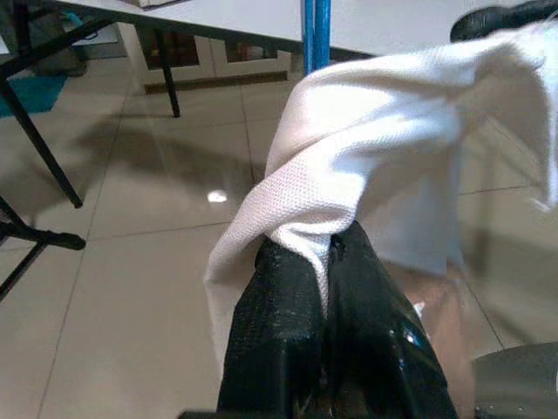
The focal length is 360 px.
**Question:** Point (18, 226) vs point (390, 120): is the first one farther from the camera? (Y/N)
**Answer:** Y

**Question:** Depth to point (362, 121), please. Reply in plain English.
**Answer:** Somewhere near 7.8 centimeters.

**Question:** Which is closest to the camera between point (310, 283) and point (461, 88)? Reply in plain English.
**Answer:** That's point (310, 283).

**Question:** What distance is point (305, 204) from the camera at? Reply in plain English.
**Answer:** Estimated at 6.8 centimeters.

